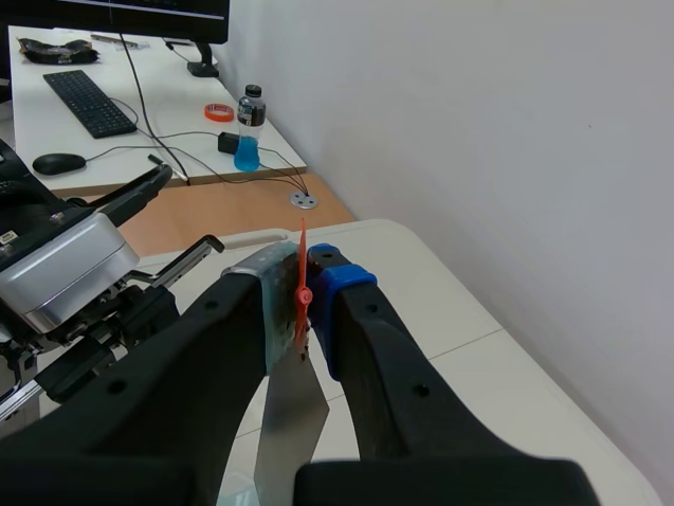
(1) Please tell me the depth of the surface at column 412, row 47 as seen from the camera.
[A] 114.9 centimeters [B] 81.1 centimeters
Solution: [B]
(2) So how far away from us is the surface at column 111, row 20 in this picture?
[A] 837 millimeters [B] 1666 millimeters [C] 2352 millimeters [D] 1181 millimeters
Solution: [D]
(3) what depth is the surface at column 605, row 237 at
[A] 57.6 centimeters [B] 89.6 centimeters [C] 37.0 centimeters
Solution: [A]
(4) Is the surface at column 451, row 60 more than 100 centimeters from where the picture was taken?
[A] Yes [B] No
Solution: [B]
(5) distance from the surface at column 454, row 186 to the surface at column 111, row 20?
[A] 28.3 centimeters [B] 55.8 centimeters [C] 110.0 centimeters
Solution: [C]
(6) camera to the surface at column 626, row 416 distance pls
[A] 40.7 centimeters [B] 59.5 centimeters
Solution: [B]
